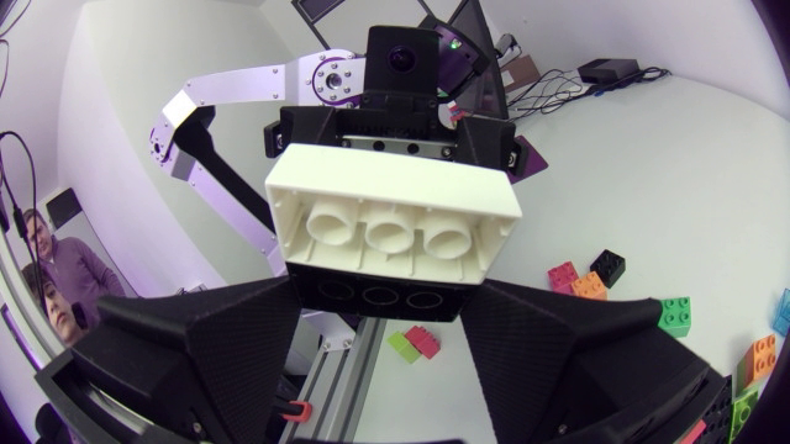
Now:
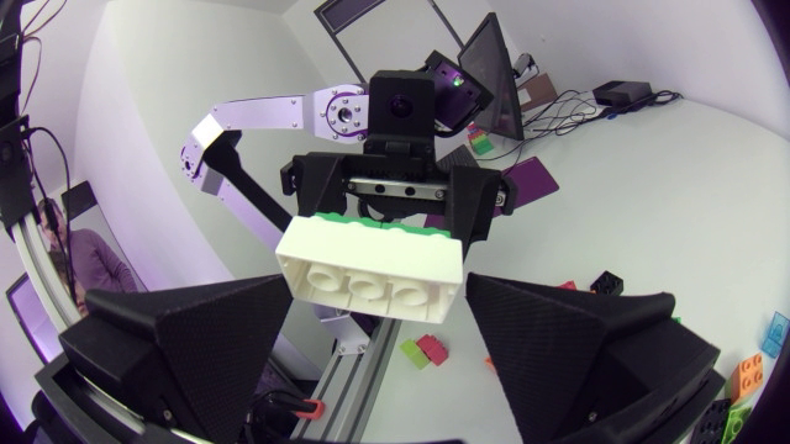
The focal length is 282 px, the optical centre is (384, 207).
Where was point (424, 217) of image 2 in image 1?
hidden
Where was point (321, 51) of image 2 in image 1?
[299, 40]
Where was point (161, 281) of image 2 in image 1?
[150, 286]
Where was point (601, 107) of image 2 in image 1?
[587, 85]
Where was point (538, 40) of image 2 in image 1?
[520, 21]
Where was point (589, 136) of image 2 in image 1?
[576, 114]
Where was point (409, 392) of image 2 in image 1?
[400, 389]
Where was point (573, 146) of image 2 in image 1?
[559, 124]
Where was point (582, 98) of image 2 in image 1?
[566, 76]
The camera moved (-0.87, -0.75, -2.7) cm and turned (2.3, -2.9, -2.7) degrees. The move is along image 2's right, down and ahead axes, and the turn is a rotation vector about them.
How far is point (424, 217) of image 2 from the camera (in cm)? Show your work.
Match in image 1: hidden, so can't triangulate
Depth by eye ≈ 78.5 cm
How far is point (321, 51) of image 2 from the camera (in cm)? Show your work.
Match in image 1: (299, 40)
Lens distortion: too large to triangulate
Depth by eye ≈ 242.7 cm
